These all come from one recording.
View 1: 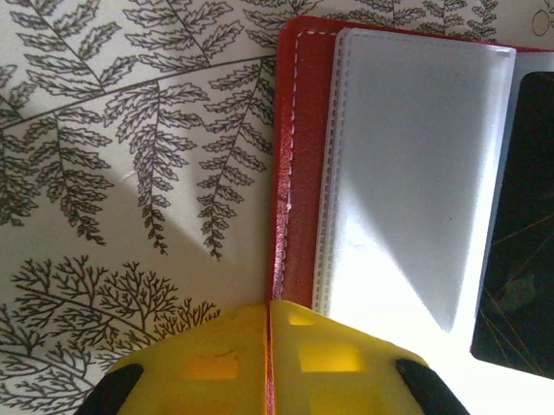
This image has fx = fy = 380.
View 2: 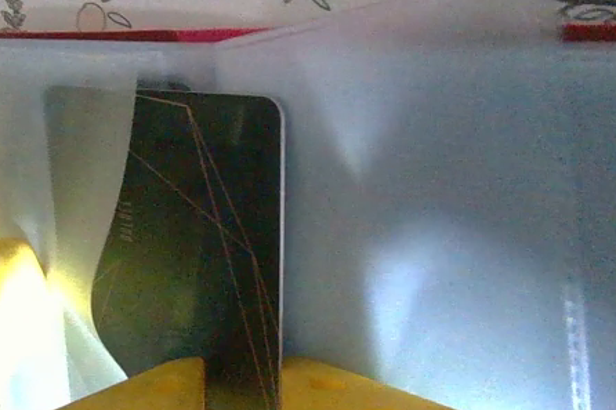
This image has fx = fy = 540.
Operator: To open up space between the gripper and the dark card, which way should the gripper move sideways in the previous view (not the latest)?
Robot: Left.
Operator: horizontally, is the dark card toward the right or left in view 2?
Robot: Left.
